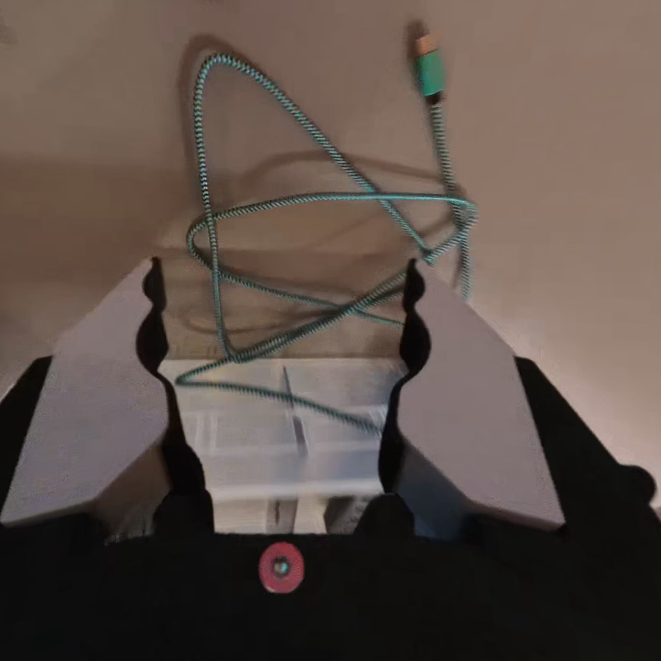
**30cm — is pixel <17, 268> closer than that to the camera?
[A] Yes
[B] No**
A

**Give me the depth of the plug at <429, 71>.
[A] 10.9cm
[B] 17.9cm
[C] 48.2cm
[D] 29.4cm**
B

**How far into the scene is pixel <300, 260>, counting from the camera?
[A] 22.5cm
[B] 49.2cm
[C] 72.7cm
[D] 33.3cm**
A

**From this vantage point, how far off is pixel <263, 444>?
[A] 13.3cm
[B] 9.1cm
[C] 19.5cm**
C

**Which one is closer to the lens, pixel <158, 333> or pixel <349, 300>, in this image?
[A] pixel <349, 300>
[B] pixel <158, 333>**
B

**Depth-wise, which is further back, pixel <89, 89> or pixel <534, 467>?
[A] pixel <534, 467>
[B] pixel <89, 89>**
B

